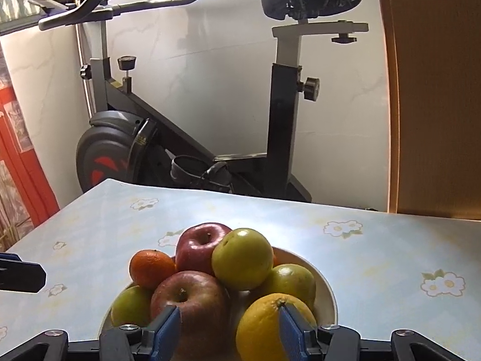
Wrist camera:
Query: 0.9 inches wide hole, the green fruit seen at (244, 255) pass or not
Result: No
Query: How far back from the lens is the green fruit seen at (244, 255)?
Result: Estimated at 9.7 inches.
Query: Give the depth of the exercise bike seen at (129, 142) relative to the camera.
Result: Roughly 38.6 inches.
